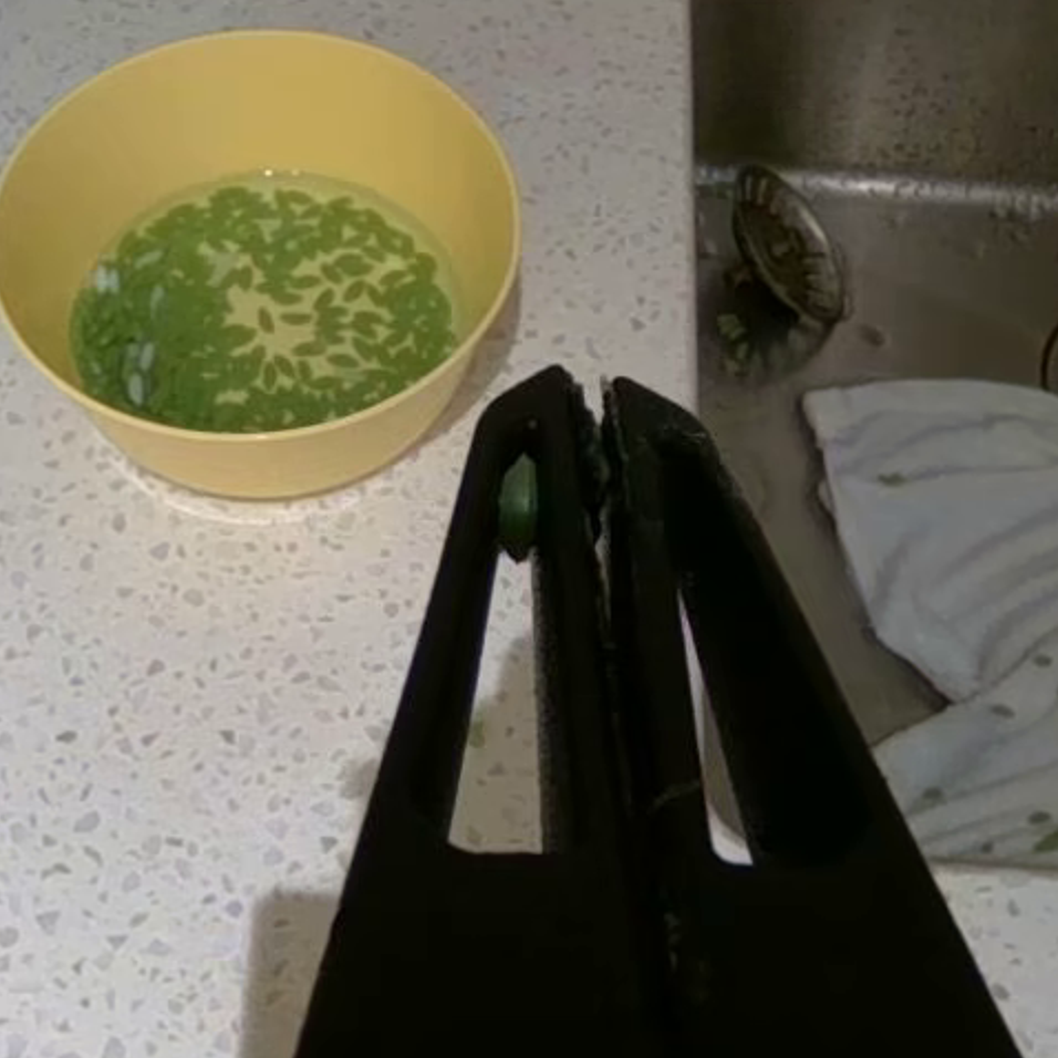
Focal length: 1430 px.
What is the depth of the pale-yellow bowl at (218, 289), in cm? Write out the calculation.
True size ≈ 10.6 cm
Endpoints: (91, 417), (430, 78)
Size in pixels = √((430 - 91)² + (417 - 78)²) = 479 px
Distance = focal length · true size / size in pixels = 1430 · 10.6 / 479 = 31.6 cm
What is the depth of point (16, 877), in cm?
27.1
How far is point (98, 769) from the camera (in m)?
0.28
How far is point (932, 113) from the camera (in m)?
0.53
